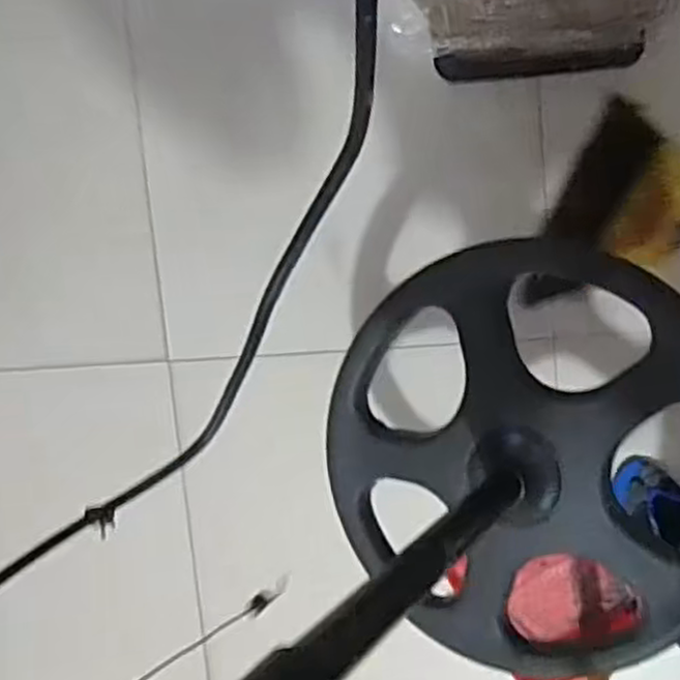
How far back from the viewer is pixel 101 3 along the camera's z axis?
1.255 metres

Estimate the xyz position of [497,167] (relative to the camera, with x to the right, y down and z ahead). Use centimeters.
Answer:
(24.3, -25.6, 111.4)

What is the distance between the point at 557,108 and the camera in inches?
42.08

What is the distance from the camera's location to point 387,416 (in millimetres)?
1169

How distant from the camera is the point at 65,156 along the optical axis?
1.313 meters

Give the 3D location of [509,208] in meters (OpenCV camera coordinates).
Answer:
(0.265, -0.197, 1.123)

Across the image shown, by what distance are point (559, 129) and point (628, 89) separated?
4.42 inches

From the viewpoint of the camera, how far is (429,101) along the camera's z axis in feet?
3.621

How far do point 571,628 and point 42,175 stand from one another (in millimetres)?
1080

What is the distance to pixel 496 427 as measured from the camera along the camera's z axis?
79.0 cm

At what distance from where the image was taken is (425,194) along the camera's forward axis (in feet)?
3.760

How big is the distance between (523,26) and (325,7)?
1.215 feet

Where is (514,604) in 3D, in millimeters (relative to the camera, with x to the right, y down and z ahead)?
(280, 413, 1144)

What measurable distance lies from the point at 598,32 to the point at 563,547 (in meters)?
0.602

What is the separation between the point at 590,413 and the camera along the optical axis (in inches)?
29.59

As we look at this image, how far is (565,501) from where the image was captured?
0.764 meters

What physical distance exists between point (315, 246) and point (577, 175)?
40.9 cm
